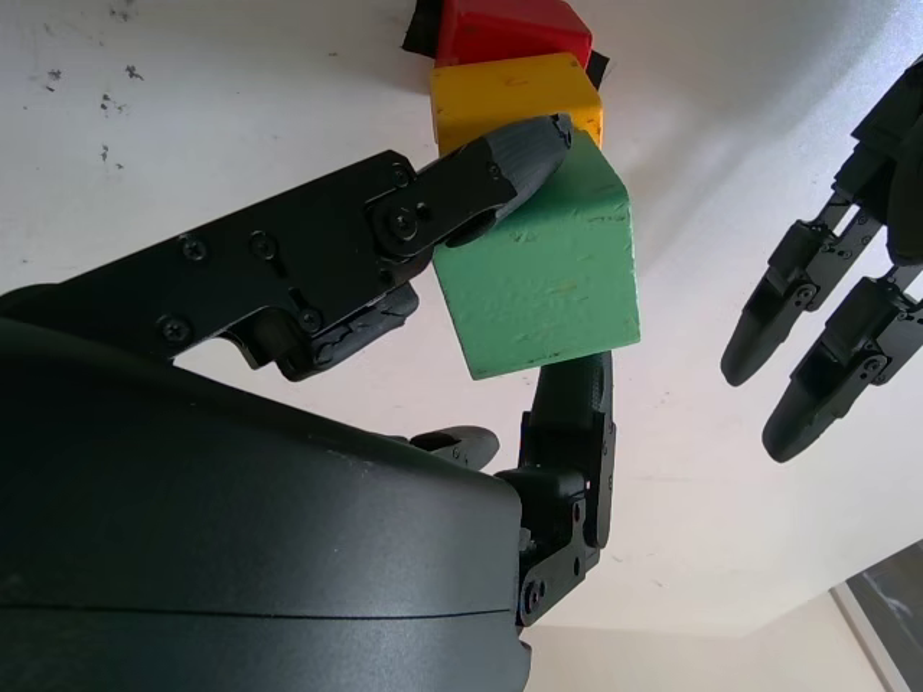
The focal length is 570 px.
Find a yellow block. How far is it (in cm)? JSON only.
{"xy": [482, 97], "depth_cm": 16.3}
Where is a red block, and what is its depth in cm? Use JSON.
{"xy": [482, 29], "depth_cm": 18.7}
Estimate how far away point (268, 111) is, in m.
0.24
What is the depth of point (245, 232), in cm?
7.9
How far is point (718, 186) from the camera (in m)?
0.28
